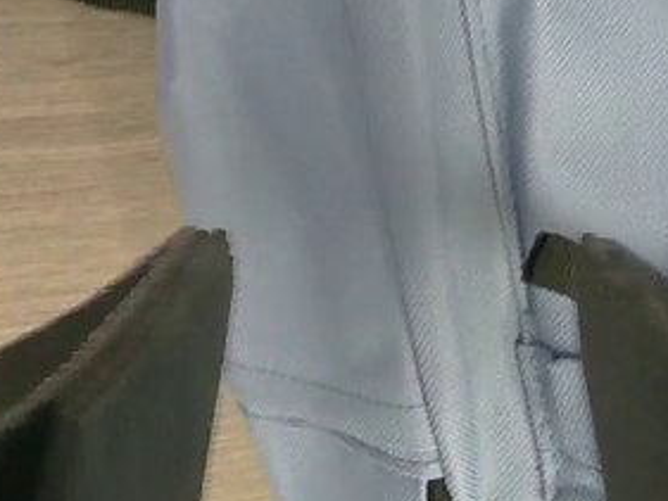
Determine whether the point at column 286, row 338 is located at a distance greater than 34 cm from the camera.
nope
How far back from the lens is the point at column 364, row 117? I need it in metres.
0.173
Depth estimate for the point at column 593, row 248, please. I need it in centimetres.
14.6
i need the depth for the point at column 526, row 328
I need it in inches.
7.8
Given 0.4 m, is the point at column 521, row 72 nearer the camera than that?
yep
